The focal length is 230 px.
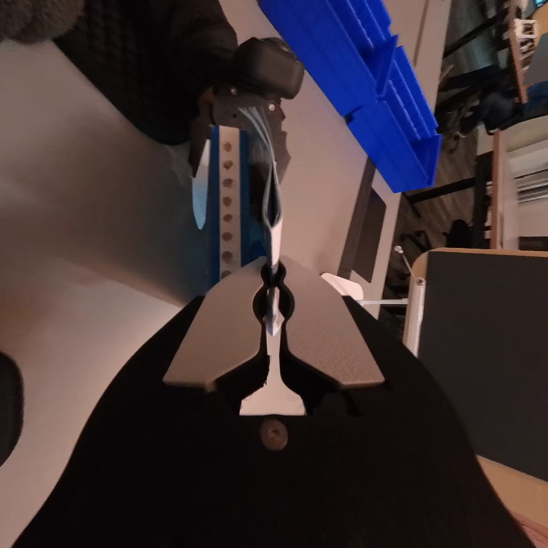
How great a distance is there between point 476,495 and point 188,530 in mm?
53

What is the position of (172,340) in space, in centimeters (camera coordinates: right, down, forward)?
(-3.3, 2.2, 7.6)

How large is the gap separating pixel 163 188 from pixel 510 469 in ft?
1.863

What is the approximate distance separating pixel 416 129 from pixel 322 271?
58.4cm

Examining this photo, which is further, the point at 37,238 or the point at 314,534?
the point at 37,238

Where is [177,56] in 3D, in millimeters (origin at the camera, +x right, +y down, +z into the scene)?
(-112, -254, 268)

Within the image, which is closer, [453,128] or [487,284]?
[487,284]

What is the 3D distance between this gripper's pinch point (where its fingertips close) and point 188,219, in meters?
0.232

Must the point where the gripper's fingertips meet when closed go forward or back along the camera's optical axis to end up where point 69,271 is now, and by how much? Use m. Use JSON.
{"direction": "forward", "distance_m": 0.104}

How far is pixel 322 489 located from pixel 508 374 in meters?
0.421

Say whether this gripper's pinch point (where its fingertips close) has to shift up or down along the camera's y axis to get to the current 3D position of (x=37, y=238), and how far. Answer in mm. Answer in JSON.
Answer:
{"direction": "up", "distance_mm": 28}

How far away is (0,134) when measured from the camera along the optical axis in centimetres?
22.3

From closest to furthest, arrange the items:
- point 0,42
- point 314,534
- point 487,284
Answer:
point 314,534 → point 0,42 → point 487,284

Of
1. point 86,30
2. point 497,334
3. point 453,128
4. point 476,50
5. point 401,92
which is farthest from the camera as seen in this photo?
point 476,50

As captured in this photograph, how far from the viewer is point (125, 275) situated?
280 mm

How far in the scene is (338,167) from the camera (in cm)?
55.1

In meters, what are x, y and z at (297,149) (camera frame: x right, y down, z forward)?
(0.048, -0.253, 0.470)

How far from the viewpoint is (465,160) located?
3864mm

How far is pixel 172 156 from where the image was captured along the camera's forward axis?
1.050 ft

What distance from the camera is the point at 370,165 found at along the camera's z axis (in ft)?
2.095

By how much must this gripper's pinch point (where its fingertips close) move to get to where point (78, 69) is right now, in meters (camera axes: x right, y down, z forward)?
(-0.222, -0.224, 0.118)

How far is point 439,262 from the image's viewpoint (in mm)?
397

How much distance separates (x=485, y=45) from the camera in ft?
14.789

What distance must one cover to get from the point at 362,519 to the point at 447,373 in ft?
1.304

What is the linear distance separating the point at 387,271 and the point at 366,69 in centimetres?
187.0

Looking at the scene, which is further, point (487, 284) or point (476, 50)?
point (476, 50)

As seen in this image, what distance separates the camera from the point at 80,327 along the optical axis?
0.825 ft
